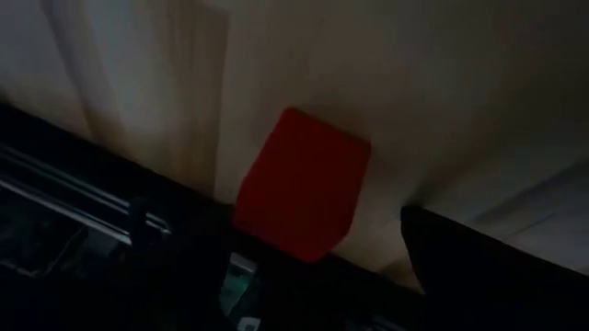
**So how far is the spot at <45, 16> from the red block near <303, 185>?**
About 104 millimeters

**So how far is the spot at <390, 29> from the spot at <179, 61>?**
About 64 millimeters

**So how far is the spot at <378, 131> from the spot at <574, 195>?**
About 53 millimeters

